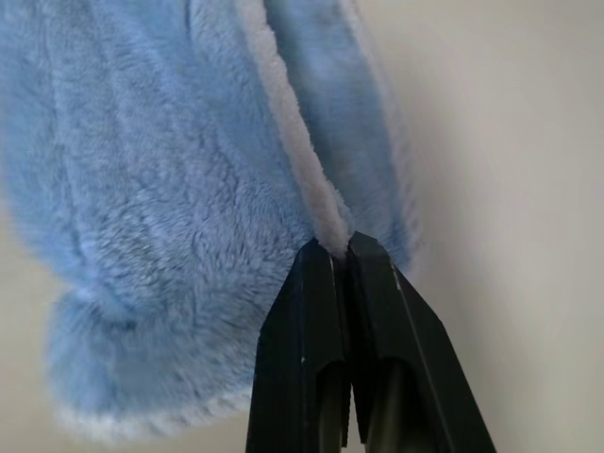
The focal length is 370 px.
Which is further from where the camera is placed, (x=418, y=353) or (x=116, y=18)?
(x=116, y=18)

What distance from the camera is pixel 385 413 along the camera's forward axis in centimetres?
6.3

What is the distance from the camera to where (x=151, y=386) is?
0.089m

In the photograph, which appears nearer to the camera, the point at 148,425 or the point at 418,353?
the point at 418,353

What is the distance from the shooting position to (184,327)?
9.2 centimetres

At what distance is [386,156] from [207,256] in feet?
0.218

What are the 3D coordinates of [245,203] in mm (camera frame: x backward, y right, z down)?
(-98, -14, -6)

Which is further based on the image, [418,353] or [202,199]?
[202,199]

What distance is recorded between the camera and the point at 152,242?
3.75 inches

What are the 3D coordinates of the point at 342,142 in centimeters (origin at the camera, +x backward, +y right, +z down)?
(-11.5, 1.4, -2.6)

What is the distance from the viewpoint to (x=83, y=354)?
0.300 feet

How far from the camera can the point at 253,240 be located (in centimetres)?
9.6

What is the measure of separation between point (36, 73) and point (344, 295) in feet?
0.345

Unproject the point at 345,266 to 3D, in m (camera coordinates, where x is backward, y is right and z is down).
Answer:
(-0.080, 0.010, 0.009)

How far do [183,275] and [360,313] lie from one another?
0.049 meters

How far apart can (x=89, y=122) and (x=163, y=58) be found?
27 millimetres

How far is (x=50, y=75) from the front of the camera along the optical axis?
0.104m

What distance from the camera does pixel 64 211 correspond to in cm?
9.7

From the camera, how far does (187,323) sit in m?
0.093

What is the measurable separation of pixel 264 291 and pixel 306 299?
2.7 centimetres
